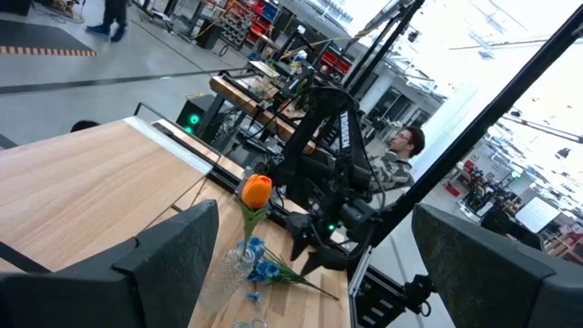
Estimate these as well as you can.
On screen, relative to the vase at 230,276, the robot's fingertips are higher.
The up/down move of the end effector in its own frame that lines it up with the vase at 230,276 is 12 in down.
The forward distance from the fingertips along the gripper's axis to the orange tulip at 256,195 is 10 in.
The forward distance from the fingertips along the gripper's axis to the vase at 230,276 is 12 in.
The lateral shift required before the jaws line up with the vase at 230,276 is 5 in to the left.
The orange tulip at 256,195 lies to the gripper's left.
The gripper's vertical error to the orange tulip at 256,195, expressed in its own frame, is 4 in down.
